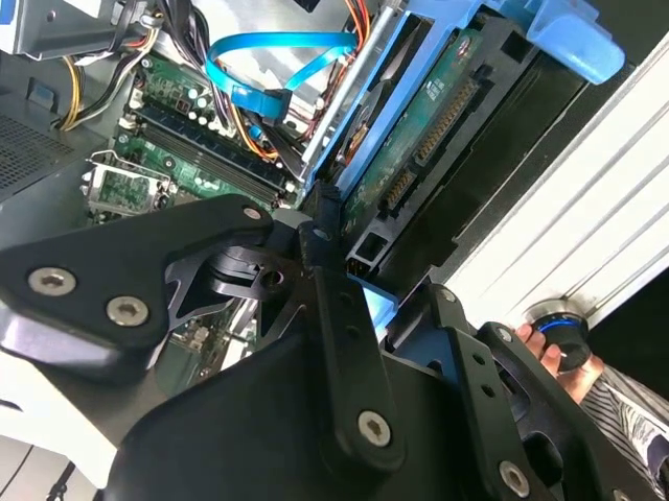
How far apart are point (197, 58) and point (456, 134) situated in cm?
23.3

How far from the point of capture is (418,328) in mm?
116

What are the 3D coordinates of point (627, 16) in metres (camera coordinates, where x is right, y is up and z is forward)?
(0.120, 0.094, 0.166)

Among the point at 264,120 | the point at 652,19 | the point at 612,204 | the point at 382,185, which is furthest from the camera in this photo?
the point at 612,204

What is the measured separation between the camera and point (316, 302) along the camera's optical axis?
3.39 inches

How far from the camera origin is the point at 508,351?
0.365 feet

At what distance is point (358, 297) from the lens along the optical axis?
0.092 m

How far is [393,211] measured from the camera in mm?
118

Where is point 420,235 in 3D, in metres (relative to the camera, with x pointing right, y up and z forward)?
(0.026, 0.004, 0.120)

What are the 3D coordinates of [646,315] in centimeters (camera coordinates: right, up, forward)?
(36.6, -7.9, 47.8)

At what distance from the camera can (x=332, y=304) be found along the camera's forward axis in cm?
8.6

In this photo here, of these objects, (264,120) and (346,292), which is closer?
(346,292)

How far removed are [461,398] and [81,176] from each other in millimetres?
377

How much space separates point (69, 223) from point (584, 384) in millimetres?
553

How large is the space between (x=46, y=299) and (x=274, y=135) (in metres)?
0.255

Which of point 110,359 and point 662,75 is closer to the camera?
point 110,359

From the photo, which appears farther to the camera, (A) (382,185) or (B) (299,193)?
(B) (299,193)

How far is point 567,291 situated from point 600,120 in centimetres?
18.4

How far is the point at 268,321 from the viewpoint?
0.107 meters

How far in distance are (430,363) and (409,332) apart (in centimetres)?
1.8

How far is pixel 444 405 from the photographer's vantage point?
0.084m

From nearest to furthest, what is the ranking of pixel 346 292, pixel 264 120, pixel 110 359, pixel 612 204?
pixel 110 359 → pixel 346 292 → pixel 264 120 → pixel 612 204

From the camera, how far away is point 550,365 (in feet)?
1.394
